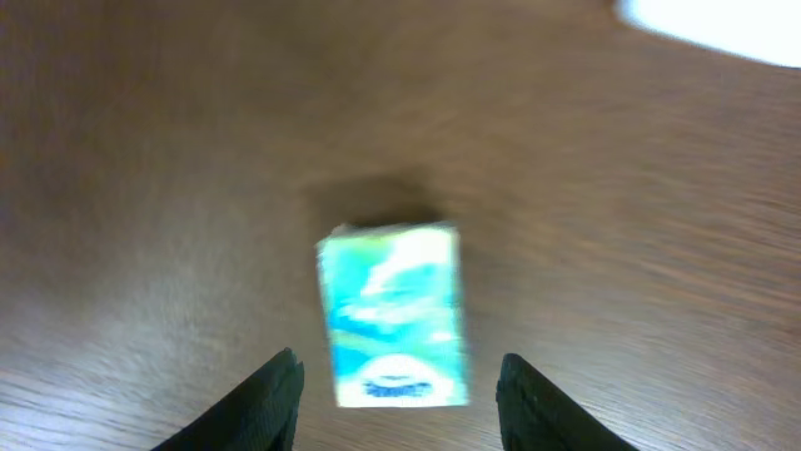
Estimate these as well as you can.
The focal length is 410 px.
So if I just push forward from here, do I pass within 0.02m of the green packet?
yes

After a 0.06m push forward along its pointing axis, is the end effector still shy of the green packet?
no

